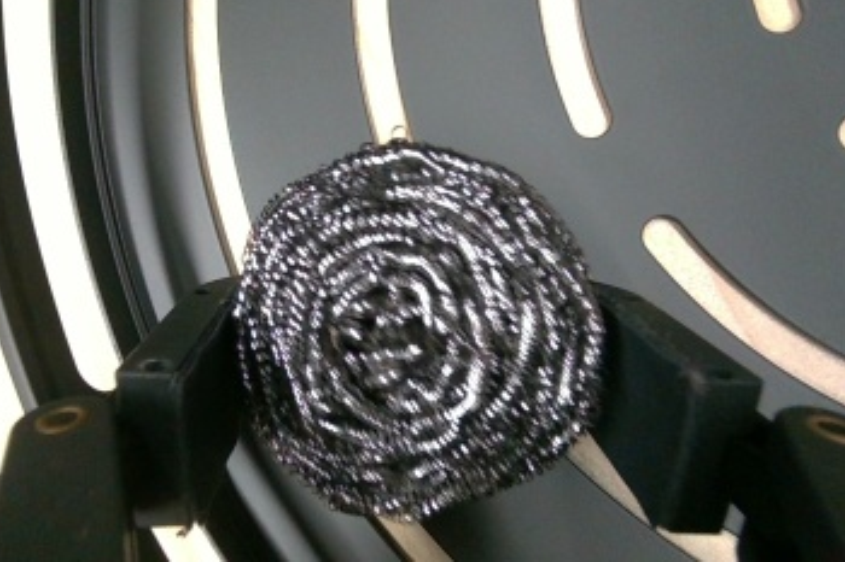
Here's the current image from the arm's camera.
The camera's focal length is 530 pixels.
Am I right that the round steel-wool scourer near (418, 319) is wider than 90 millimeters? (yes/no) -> No.
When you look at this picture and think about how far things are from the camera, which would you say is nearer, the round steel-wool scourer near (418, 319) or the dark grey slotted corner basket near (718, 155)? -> round steel-wool scourer
